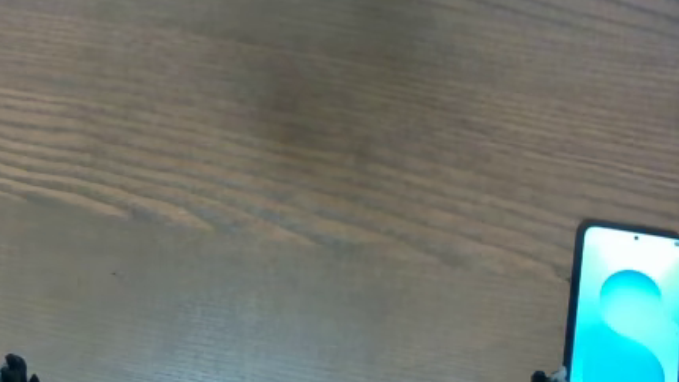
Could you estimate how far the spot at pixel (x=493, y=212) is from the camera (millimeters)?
377 millimeters.

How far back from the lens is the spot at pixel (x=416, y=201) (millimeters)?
373 millimeters.

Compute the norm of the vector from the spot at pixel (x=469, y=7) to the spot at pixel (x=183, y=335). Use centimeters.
31.9 centimeters.

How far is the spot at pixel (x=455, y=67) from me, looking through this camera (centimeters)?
39.6 centimeters.

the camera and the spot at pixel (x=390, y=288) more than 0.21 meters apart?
Yep.

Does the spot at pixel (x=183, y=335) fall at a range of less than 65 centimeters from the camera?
Yep.

